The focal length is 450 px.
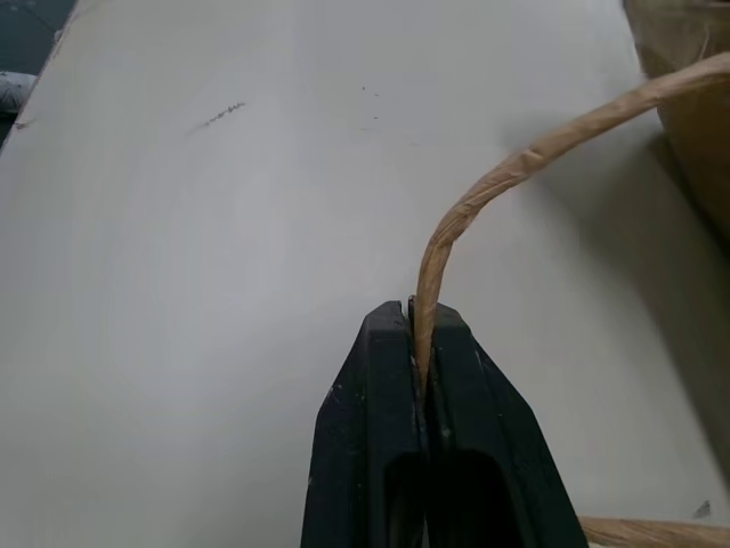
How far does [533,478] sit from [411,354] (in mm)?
25

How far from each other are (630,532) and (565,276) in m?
0.061

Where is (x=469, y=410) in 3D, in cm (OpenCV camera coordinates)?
(1.6, 1.9, 6.4)

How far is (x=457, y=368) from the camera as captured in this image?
2.74 inches

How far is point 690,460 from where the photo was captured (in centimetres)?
10.2

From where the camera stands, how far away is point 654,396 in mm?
110

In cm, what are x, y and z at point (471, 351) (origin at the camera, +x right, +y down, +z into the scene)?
(1.8, 1.2, 7.2)

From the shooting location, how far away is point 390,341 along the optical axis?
7.4 cm

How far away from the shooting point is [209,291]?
0.108m

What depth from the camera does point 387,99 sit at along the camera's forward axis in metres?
0.147

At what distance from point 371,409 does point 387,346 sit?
0.040ft

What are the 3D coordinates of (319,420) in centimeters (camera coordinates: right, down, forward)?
(-0.6, 2.1, 6.5)

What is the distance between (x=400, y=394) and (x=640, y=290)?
0.096 metres

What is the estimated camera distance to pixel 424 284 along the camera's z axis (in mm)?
83

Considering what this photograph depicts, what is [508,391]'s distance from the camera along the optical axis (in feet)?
0.228

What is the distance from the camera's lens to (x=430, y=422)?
0.065 metres

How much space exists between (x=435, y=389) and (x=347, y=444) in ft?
0.051
